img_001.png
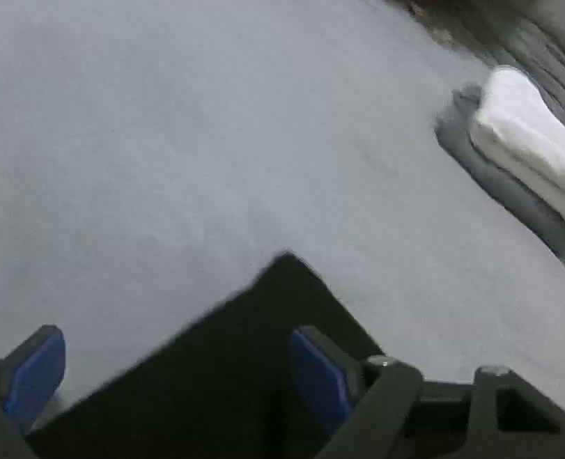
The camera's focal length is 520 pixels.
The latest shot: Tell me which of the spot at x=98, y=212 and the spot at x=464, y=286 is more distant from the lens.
The spot at x=464, y=286.

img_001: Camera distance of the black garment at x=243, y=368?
20.8 centimeters.

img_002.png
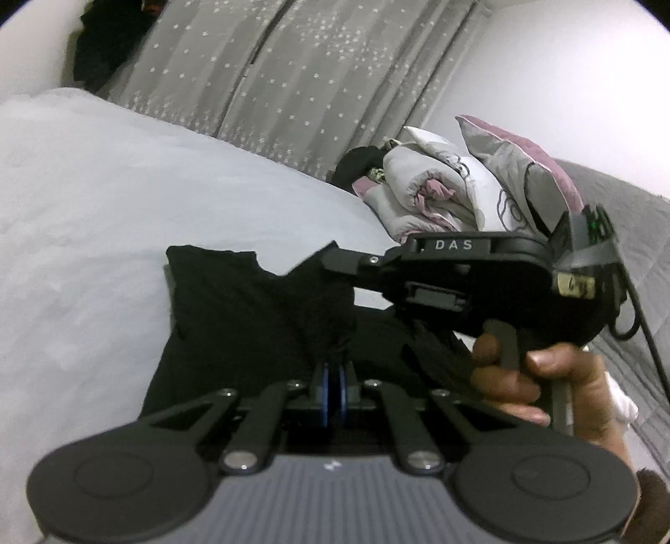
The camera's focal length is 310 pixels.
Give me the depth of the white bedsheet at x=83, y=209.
22.8 centimeters.

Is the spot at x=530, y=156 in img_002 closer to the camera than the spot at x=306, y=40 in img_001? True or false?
False.

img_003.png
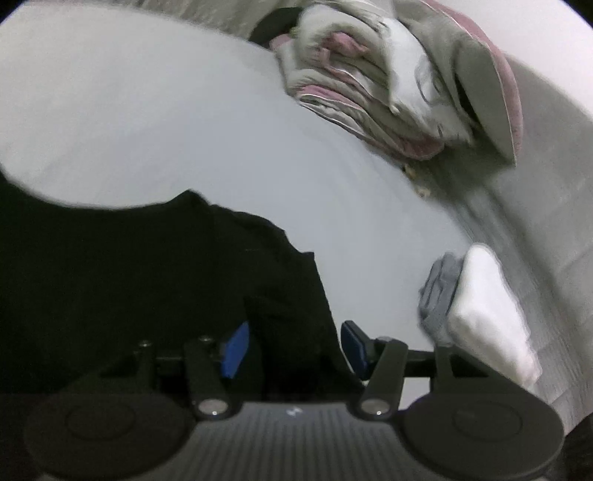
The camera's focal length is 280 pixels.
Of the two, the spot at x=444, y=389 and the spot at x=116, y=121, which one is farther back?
The spot at x=116, y=121.

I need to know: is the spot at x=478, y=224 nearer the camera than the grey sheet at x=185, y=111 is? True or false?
False.

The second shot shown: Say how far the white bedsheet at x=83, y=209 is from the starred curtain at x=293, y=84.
207.0 centimeters.

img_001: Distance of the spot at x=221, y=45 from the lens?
42.6 centimeters.

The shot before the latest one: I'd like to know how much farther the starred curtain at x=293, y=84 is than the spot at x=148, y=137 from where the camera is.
118.0 centimeters.

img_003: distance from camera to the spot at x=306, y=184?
33.2 centimeters.

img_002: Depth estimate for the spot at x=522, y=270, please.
13.9 centimeters.

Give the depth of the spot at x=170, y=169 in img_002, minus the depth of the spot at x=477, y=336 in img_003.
19.7 centimeters.

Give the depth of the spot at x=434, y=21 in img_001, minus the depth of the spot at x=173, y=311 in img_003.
79.3 centimeters.

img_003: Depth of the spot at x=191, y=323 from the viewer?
14.8 centimeters.

